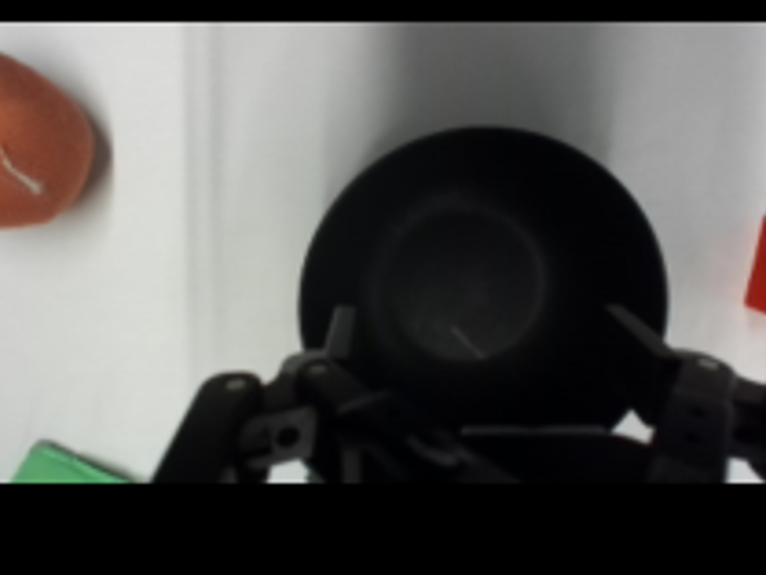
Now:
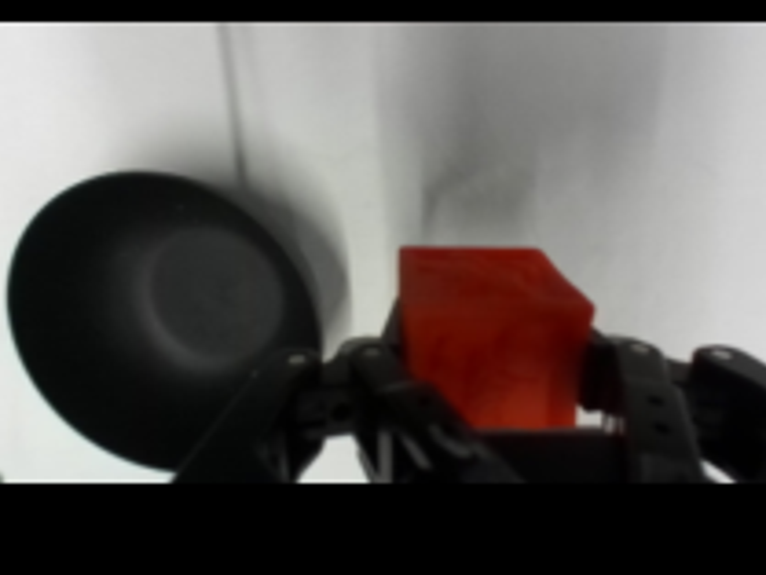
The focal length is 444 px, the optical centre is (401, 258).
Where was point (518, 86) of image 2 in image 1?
out of view
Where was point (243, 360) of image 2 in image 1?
[481, 358]
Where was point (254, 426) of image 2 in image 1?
on the gripper
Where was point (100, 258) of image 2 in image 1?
[368, 228]
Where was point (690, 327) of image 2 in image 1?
out of view
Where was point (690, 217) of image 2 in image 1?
out of view
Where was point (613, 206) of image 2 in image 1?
out of view
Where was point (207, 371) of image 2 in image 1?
[438, 367]
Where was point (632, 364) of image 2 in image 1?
on the gripper
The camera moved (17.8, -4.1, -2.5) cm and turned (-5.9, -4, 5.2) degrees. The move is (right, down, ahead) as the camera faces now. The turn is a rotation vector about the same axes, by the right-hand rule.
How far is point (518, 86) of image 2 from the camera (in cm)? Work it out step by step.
In image 1: out of view, so can't triangulate
Estimated depth ≈ 24.5 cm
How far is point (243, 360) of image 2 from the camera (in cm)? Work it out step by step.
In image 1: (481, 358)
Lens distortion: small
With the camera's turn undone = (481, 358) rotated by (5.9, 4, -5.2) degrees = (519, 303)
Shift in x = 519 - 243 = 276 px
Pixels from centre = 519 - 401 = 118 px
Depth = (focal length * move right - pixels from centre * move ahead) / shift = (444 * 17.8 - 118 * (-2.5)) / 276 = (7903.2 - (-295)) / 276 = 8198.2 / 276 = 29.7 cm
